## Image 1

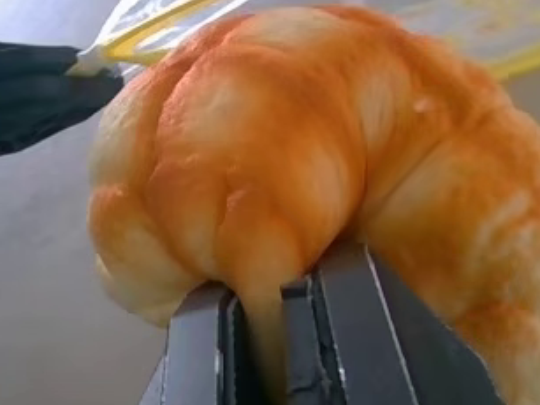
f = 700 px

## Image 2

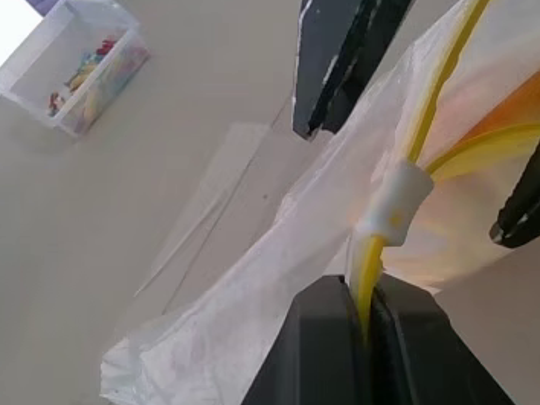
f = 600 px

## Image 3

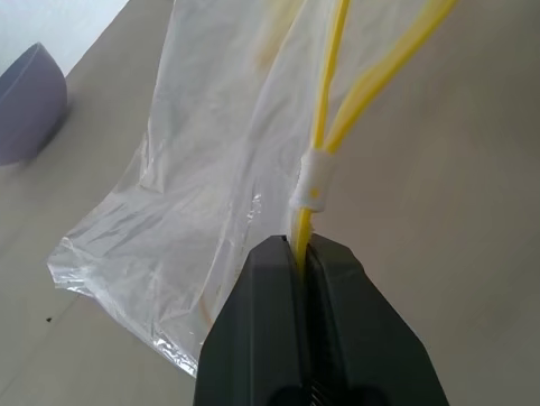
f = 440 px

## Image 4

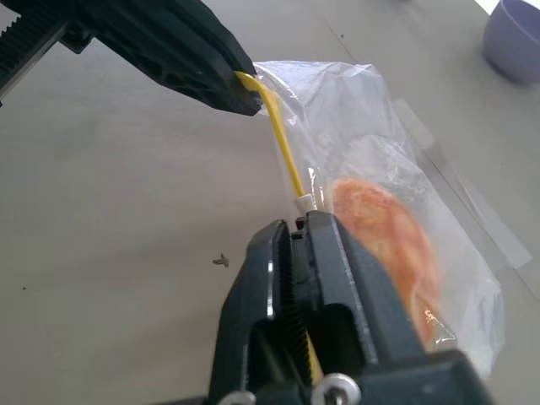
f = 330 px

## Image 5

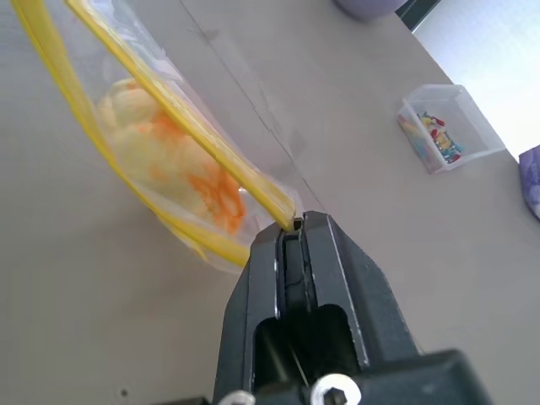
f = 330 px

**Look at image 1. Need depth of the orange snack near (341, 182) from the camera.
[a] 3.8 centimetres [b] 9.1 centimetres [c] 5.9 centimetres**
[b]

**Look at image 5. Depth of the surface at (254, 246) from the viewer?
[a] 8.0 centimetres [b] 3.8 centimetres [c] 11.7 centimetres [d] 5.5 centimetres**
[a]

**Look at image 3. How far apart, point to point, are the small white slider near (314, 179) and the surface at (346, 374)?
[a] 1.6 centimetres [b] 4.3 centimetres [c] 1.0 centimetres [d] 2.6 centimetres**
[b]

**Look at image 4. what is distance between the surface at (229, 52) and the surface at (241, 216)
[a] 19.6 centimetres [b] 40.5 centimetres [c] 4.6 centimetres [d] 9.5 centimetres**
[d]

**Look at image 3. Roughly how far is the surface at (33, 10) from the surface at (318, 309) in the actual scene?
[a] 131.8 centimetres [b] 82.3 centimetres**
[b]

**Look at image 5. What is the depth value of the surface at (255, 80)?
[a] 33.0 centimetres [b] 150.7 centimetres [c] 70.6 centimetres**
[a]

